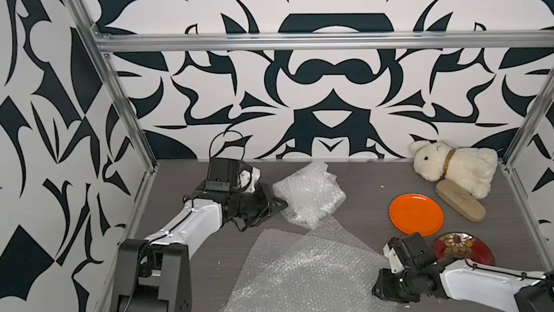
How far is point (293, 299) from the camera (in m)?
0.925
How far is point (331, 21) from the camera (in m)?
0.924
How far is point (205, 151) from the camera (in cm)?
124.2
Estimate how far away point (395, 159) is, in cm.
126.9
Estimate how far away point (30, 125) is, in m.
0.752
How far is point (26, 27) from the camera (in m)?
0.742
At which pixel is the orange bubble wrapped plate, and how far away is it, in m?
(417, 214), 1.088 m
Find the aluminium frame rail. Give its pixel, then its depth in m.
(406, 36), 0.963 m
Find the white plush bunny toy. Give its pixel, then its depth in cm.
(472, 169), 109.3 cm
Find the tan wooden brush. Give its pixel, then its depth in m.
(462, 201), 1.092 m
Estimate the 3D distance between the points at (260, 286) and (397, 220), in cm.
42.3
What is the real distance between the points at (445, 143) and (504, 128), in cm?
19.4
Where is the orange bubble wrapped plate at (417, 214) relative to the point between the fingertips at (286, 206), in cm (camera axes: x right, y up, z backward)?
36.3, -2.7, -14.4
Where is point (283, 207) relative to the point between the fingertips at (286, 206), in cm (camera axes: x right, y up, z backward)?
-0.7, -0.3, 2.5
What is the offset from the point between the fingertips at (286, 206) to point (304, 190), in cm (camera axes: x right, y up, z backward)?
4.4, 3.8, 1.4
